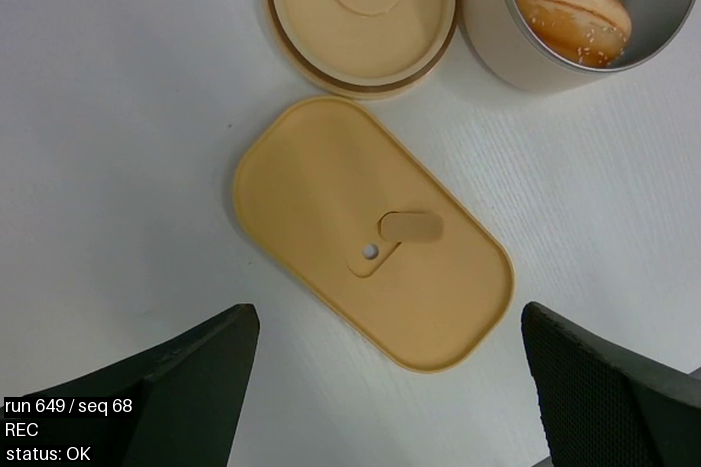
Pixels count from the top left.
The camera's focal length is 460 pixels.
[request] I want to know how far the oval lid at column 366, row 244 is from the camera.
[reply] The camera is 28.5 centimetres from the oval lid at column 366, row 244.
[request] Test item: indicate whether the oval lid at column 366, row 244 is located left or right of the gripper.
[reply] Hmm, left.
